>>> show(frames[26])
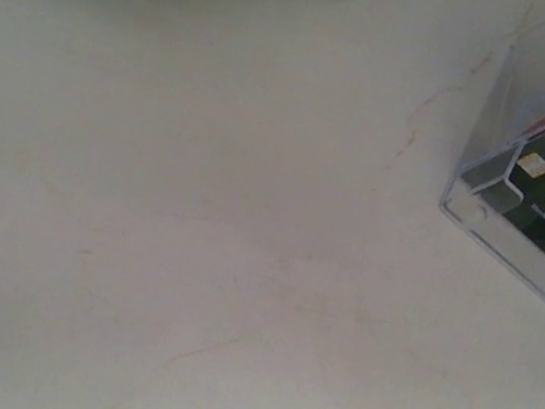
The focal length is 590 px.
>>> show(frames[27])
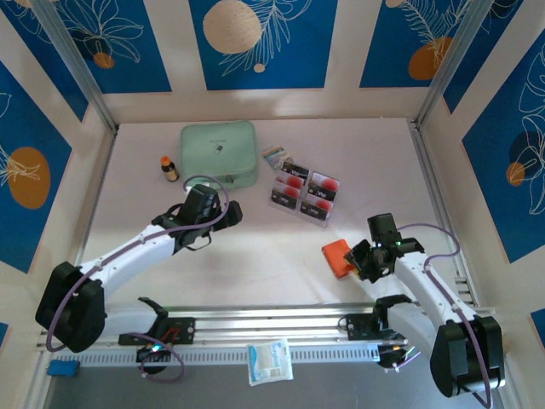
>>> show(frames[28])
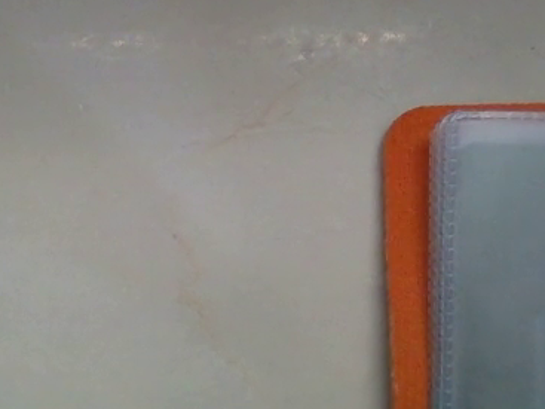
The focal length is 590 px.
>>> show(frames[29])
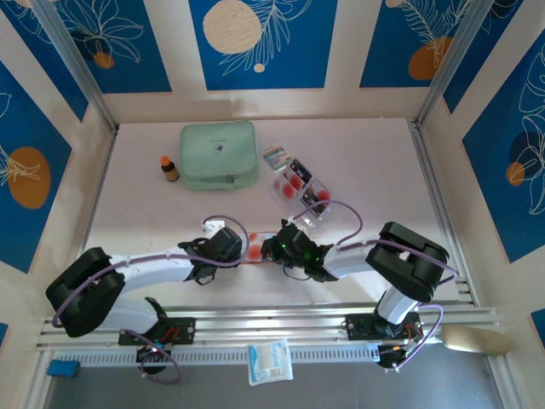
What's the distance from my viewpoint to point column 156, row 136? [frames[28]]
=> 0.107 meters
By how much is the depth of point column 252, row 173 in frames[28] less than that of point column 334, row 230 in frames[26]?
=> 0.120 meters
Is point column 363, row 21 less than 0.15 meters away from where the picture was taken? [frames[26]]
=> no
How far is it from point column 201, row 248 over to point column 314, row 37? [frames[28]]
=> 0.045 meters
